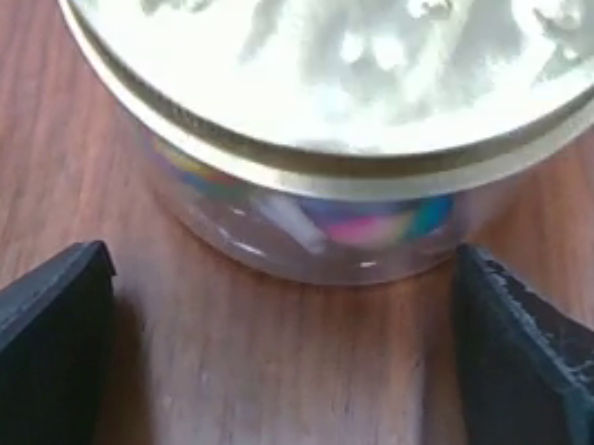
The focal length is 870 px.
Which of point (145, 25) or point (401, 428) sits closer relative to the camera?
point (145, 25)

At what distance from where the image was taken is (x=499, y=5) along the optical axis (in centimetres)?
9.7

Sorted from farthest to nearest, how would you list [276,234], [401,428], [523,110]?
1. [401,428]
2. [276,234]
3. [523,110]

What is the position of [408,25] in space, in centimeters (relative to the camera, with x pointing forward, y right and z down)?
(9.7, 1.3, -2.2)

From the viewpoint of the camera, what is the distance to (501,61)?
0.095 metres

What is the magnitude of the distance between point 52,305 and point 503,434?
0.204 ft

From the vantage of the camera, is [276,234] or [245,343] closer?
[276,234]

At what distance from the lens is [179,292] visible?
159 mm

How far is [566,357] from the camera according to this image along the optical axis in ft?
0.321

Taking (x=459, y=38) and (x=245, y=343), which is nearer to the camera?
(x=459, y=38)

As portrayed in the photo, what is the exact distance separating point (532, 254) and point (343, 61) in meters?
0.076

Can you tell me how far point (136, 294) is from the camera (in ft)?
0.523

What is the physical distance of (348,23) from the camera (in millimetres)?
98

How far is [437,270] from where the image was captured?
0.157 m

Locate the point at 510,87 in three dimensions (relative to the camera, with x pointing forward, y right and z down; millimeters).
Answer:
(94, 23, -15)

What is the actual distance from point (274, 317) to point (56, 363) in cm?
4.3

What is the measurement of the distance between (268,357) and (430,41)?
0.074 m

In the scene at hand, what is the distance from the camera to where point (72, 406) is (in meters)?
0.133

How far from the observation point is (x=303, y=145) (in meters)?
0.092

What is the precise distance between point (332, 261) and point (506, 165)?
0.042 m

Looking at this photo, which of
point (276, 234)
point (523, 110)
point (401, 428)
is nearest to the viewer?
point (523, 110)

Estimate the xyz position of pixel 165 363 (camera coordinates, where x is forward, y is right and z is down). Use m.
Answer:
(0.153, -0.022, 0.024)

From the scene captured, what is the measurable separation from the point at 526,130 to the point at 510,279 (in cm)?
4.0
